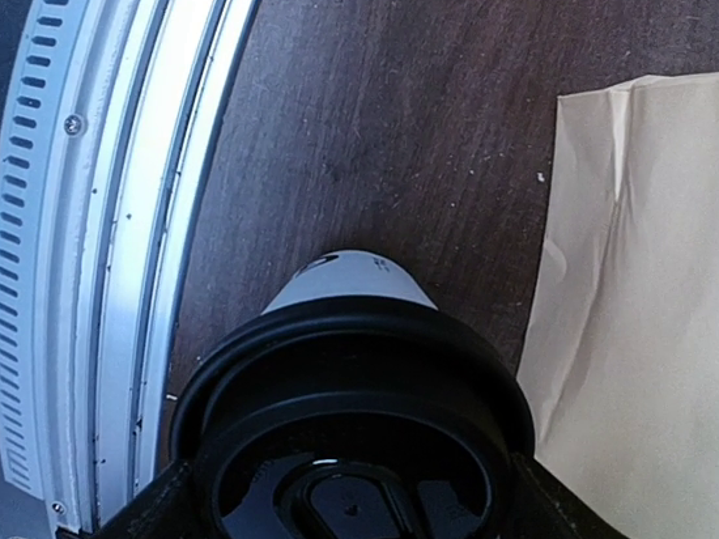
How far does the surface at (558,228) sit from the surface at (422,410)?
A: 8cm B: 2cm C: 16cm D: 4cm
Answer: C
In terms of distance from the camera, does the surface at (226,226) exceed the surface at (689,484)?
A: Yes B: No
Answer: A
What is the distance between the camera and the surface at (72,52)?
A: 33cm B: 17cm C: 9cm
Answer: B
